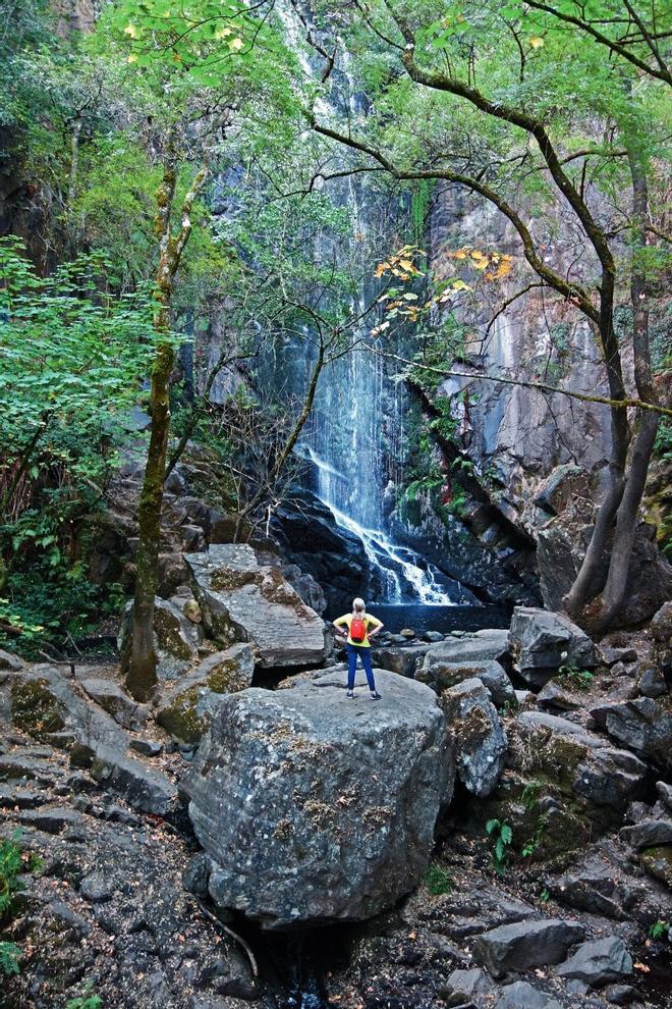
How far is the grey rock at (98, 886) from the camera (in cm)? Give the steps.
Edge pixels: (79, 887), (114, 887)
True span ≈ 28.1 cm
Span in pixels = 114 - 79 = 35 px
Focal length ≈ 620 px
Distance = focal length · true span / span in pixels = 620 · 28.1 / 35 = 497.8 cm
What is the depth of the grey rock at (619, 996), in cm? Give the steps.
Edge pixels: (604, 991), (638, 998)
True span ≈ 26.3 cm
Span in pixels = √((638 - 604)² + (998 - 991)²) = 35 px
Distance = focal length · true span / span in pixels = 620 · 26.3 / 35 = 465.9 cm
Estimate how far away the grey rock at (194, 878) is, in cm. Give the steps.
Edge pixels: (199, 853), (195, 896)
True span ≈ 37.1 cm
Span in pixels = √((199 - 195)² + (896 - 853)²) = 43 px
Distance = focal length · true span / span in pixels = 620 · 37.1 / 43 = 534.9 cm
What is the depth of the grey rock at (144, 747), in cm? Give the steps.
Edge pixels: (129, 744), (162, 750)
True span ≈ 37.5 cm
Span in pixels = √((162 - 129)² + (750 - 744)²) = 34 px
Distance = focal length · true span / span in pixels = 620 · 37.5 / 34 = 683.8 cm
